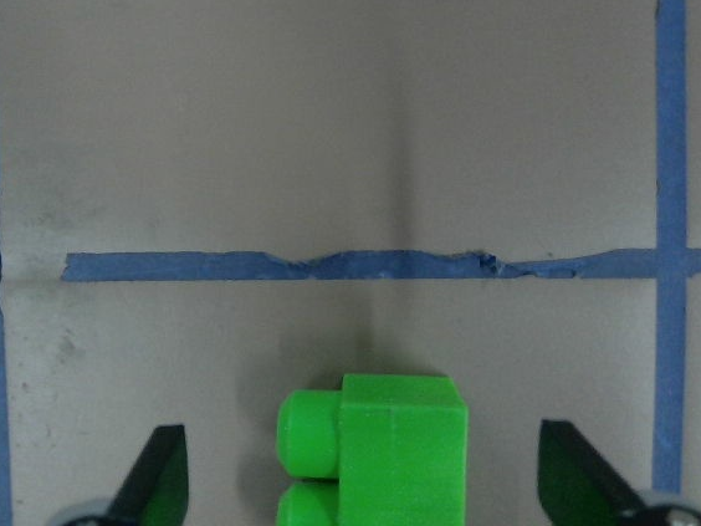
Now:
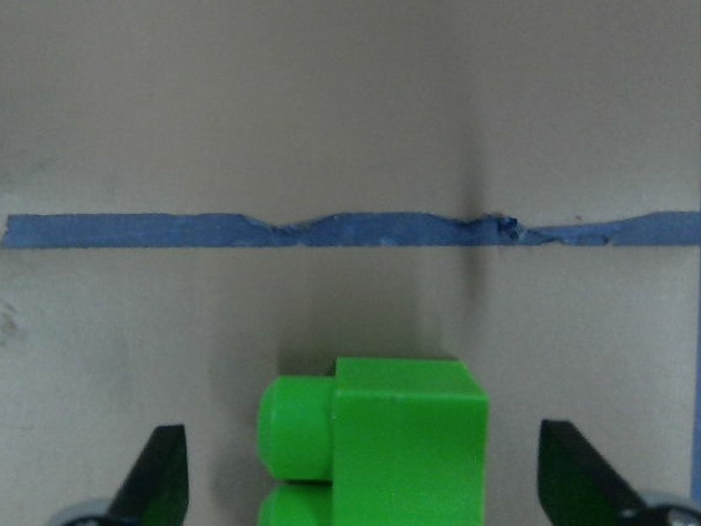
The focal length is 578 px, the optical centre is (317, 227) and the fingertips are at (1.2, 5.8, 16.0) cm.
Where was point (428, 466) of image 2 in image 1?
[419, 468]
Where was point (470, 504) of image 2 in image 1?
[454, 501]
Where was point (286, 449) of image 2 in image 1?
[300, 452]
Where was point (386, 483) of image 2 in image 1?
[383, 481]
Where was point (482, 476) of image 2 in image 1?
[465, 478]
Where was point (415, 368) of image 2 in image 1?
[410, 384]
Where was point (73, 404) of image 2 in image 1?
[122, 413]
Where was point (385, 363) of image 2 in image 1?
[385, 379]
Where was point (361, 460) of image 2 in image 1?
[362, 462]
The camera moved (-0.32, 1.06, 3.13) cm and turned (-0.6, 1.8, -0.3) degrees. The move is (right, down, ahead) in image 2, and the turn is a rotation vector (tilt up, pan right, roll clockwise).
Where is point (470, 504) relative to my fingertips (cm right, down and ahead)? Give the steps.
Match in image 1: (454, 501)
Lens distortion: small
With the camera's turn undone = (454, 501) rotated by (0.6, -1.8, 0.3) degrees = (433, 492)
Disparity in x = 433 - 470 = -37 px
Pixels from centre = 433 - 317 = 116 px
Depth = (focal length * move right - pixels from centre * move ahead) / disparity = (578 * (-0.32) - 116 * 3.13) / (-37) = (-184.96 - 363.08) / (-37) = -548.04 / (-37) = 14.8 cm
Right of the camera = (x - centre x) * depth / focal length = (470 - 317) * 14.8 / 578 = 3.9 cm
Down from the camera = (y - centre y) * depth / focal length = (504 - 227) * 14.8 / 578 = 7.1 cm
From the fingertips = (right, down, depth) - fingertips = (3.9, 7.1, 14.8) - (1.2, 5.8, 16.0) = (2.7, 1.3, -1.2) cm
Between the fingers? maybe
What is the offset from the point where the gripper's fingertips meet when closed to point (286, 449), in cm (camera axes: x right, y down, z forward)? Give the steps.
Match in image 1: (300, 452)
Lens distortion: small
With the camera's turn undone = (300, 452) rotated by (0.6, -1.8, 0.3) degrees = (281, 445)
Disparity in x = 281 - 286 = -5 px, too small to triangulate
Depth by eye ≈ 14.7 cm
Right of the camera = (x - centre x) * depth / focal length = (286 - 317) * 14.7 / 578 = -0.8 cm
Down from the camera = (y - centre y) * depth / focal length = (449 - 227) * 14.7 / 578 = 5.6 cm
From the fingertips = (right, down, depth) - fingertips = (-0.8, 5.6, 14.7) - (1.2, 5.8, 16.0) = (-2.0, -0.2, -1.3) cm
Between the fingers? yes
